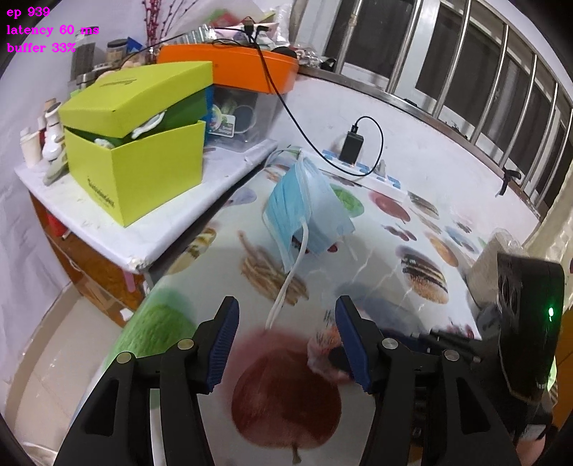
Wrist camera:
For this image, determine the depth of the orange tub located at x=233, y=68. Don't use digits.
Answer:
two hundred seventy-seven millimetres
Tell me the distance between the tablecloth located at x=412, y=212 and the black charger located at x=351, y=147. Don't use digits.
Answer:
one hundred ninety-four millimetres
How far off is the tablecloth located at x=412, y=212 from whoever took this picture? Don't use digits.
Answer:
four hundred twenty-five millimetres
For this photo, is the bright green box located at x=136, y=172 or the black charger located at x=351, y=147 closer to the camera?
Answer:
the bright green box
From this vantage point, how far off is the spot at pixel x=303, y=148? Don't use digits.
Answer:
four hundred fifty-two millimetres
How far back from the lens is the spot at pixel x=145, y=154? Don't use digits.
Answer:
one hundred eighty-seven millimetres
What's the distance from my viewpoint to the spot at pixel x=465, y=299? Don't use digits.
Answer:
two hundred fifty-eight millimetres
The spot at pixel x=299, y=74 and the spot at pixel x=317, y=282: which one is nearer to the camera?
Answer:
the spot at pixel x=317, y=282
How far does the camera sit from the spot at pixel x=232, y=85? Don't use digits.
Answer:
three hundred one millimetres
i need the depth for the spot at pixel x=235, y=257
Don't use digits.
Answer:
two hundred four millimetres
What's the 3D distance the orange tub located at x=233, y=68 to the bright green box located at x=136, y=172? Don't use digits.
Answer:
two hundred forty-five millimetres
